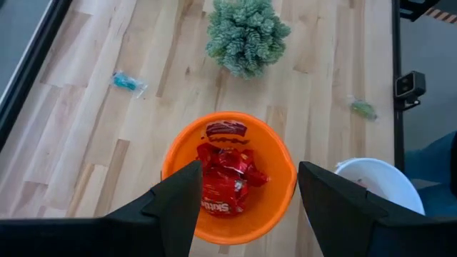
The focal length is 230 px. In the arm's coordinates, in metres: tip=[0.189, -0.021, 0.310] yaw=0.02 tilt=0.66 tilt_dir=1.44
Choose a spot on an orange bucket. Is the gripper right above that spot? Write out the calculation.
Orange bucket: pixel (171, 154)
Spot straight below the gripper: (219, 192)
Offset right in the picture ≈ -0.064 m
Offset up in the picture ≈ 0.044 m
Picture right, in the arm's axes = (cos(yaw), sin(yaw)) = (cos(0.02), sin(0.02)) = (1.000, 0.020)
Picture up, in the arm's axes = (-sin(yaw), cos(yaw)) = (-0.020, 1.000)
Move = offset right × picture right + offset up × picture up = -0.064 × (1.000, 0.020) + 0.044 × (-0.020, 1.000) = (-0.065, 0.043) m
New position = tip + move = (0.189, -0.021) + (-0.065, 0.043) = (0.124, 0.022) m
Length of the move = √((-0.065)² + 0.043²) = 0.078 m
Lined up (within 0.02 m)? 0.078 ≥ 0.02, so no
